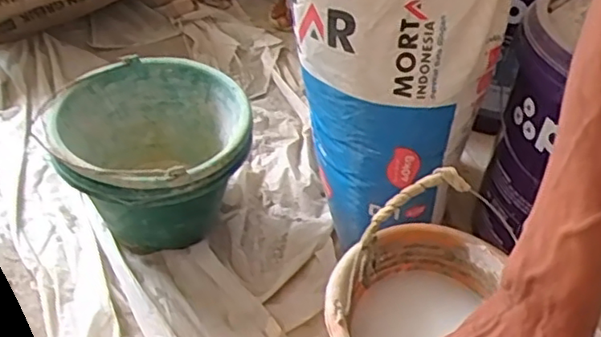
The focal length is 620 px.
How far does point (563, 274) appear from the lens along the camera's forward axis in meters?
0.35

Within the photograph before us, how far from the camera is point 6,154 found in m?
1.05

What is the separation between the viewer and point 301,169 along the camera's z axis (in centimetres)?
104.5

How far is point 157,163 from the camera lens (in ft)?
3.27

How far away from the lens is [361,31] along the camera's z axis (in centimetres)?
71.5

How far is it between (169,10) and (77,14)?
0.639 ft

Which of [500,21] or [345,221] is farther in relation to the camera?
[345,221]

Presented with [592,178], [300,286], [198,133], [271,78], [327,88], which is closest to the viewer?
[592,178]

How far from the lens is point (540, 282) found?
35.7 cm

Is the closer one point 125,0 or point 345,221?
point 345,221

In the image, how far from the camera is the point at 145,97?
947 mm

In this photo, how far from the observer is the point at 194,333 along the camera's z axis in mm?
806

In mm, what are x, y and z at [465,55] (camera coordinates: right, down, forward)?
(191, -131, 722)

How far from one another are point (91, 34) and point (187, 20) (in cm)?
20.9

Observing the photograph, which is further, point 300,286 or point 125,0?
point 125,0

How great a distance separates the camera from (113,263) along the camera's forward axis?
0.89 metres

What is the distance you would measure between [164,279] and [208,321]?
9.2 cm

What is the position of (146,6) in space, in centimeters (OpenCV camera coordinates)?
(-33.8, -35.7, 137.1)

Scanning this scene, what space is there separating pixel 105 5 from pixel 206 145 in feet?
1.72

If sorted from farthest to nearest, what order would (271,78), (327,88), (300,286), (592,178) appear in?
(271,78)
(300,286)
(327,88)
(592,178)

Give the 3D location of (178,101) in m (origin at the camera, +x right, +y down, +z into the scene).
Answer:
(-0.187, -0.103, 0.957)

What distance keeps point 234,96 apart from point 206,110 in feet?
0.26

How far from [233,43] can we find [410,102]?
677 millimetres
